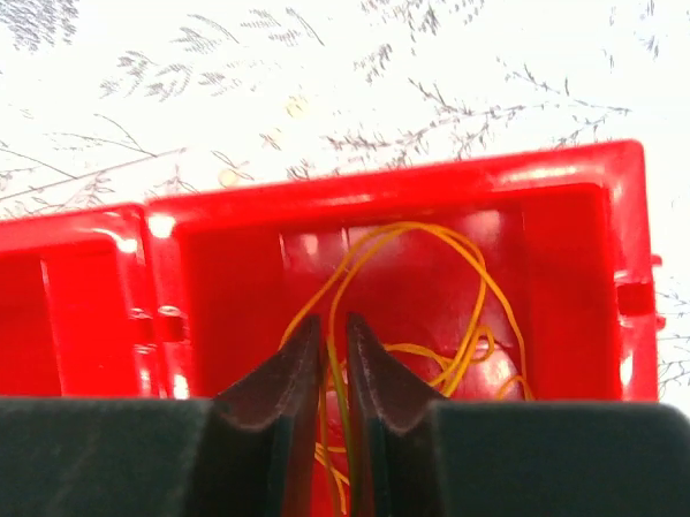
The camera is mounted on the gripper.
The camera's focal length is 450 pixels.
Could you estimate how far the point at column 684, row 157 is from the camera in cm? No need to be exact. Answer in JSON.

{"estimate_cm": 16}

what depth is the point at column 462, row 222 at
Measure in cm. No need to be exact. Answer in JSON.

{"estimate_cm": 18}

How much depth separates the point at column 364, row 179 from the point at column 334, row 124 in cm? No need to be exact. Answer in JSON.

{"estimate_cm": 8}

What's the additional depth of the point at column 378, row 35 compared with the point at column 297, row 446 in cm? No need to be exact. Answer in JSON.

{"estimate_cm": 10}

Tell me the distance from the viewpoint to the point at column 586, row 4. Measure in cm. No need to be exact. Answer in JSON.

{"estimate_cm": 16}

